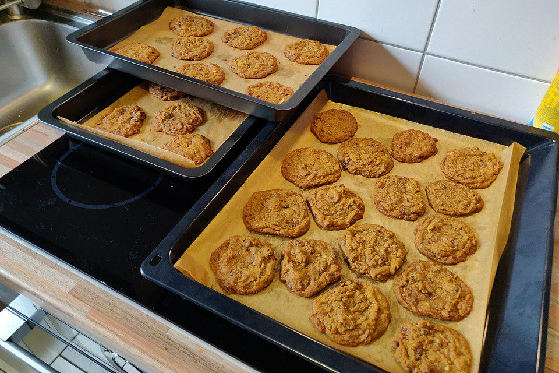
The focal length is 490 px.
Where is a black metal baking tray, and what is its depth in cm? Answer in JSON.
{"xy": [103, 98], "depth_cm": 77.5}
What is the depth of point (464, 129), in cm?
71.5
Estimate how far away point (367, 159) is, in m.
0.694
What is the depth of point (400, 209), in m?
0.647
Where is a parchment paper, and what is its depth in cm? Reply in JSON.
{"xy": [223, 52], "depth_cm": 82.4}
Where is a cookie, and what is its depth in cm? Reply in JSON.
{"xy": [351, 313], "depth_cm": 55.6}
